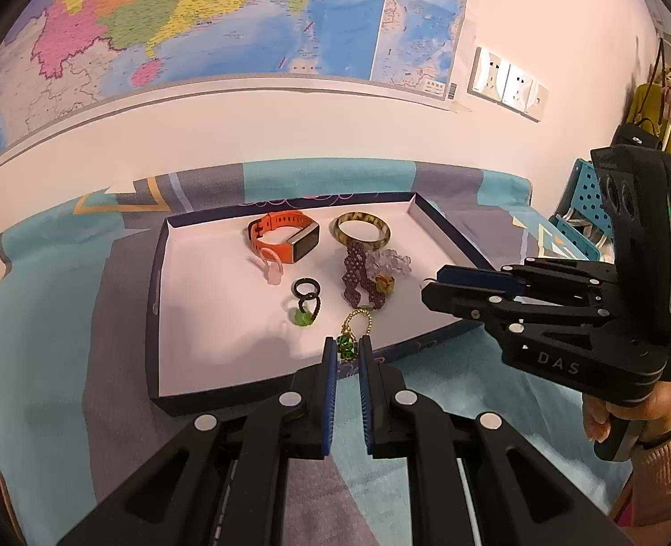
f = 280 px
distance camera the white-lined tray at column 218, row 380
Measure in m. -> 0.161 m.
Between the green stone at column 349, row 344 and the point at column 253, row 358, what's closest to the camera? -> The green stone at column 349, row 344.
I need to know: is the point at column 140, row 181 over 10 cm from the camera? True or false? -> True.
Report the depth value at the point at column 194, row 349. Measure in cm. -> 17.4 cm.
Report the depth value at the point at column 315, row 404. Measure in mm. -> 76 mm.
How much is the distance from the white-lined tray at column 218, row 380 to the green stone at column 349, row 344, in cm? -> 9.8 cm.
